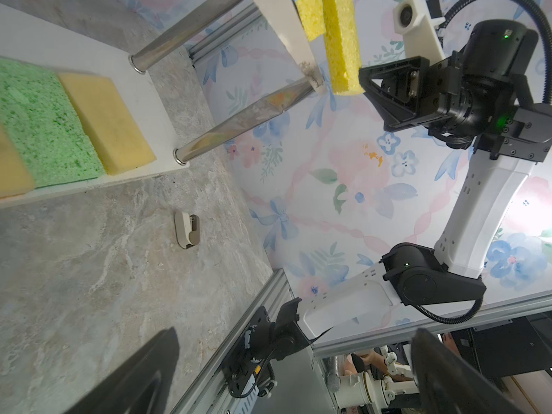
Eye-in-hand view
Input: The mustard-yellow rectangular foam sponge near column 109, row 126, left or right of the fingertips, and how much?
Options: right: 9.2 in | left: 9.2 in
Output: left: 9.2 in
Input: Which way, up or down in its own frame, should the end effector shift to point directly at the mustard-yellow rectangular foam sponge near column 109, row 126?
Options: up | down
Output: up
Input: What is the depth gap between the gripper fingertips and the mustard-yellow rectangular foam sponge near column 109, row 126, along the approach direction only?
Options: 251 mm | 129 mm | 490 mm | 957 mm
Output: 251 mm
